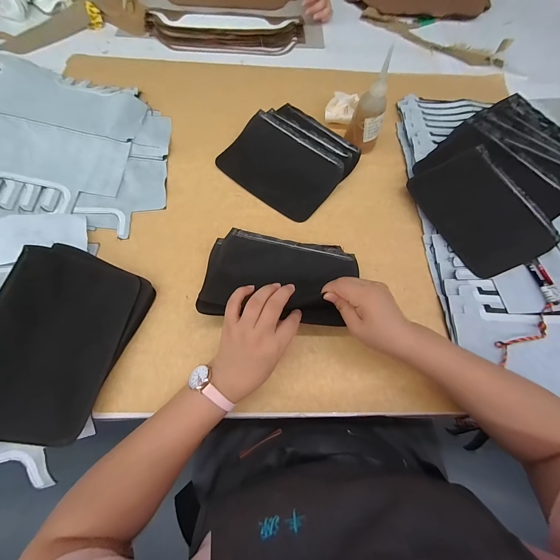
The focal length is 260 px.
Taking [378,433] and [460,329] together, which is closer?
[460,329]

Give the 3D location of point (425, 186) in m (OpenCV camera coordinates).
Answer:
(0.262, -0.169, 0.477)

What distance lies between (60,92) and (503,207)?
2.817ft

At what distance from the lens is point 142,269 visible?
0.42 metres

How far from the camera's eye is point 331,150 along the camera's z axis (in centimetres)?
51.8

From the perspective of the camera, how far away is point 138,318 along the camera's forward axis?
1.270ft

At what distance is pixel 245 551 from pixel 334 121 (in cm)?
67.1

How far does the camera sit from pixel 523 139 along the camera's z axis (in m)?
0.47

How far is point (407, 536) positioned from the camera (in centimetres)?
20.2

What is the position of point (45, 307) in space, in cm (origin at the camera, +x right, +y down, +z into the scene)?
(-29.1, 3.5, 32.8)

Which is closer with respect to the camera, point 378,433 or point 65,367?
point 65,367

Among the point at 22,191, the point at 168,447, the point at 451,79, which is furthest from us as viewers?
the point at 451,79

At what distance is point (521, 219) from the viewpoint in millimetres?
446

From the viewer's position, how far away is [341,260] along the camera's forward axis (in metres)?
0.42

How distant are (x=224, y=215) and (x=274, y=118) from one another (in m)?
0.23

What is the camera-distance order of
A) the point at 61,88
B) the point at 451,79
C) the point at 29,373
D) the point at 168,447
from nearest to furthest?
the point at 168,447
the point at 29,373
the point at 61,88
the point at 451,79

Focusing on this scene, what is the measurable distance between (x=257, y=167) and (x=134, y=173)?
22.9 cm

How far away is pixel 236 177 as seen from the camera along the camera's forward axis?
0.51m

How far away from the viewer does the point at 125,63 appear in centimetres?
64.5

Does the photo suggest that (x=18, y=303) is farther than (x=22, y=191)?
No

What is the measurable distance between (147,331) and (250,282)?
0.554 ft

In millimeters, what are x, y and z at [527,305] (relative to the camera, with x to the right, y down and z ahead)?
(375, 39, 400)

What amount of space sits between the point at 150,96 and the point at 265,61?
312 millimetres
